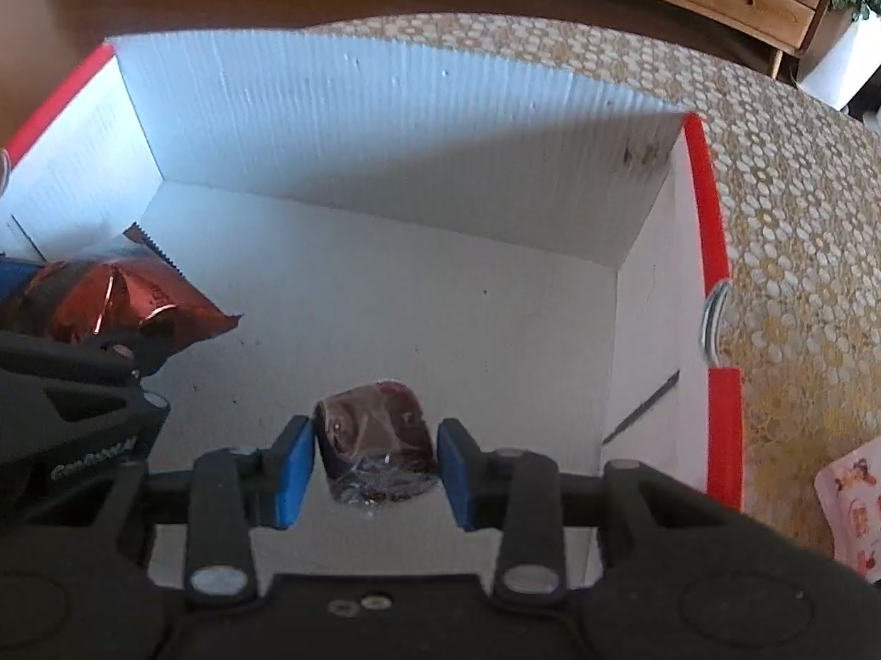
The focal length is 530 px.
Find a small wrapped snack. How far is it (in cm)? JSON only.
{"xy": [375, 440], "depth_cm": 13.4}
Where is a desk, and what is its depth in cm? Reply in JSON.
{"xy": [815, 220], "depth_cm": 28.3}
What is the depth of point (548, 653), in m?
0.044
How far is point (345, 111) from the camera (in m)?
0.232
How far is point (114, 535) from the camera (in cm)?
6.3
